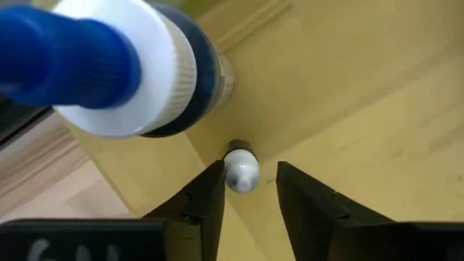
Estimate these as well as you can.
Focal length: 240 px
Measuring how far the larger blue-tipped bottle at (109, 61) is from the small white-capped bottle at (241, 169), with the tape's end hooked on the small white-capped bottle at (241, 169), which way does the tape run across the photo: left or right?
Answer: Left.
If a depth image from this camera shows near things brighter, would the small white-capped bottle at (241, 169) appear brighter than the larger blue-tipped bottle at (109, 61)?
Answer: No.
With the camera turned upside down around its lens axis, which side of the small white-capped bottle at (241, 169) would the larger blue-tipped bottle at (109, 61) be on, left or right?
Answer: Right.
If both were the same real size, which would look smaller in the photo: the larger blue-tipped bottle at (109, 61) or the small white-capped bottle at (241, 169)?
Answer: The small white-capped bottle.
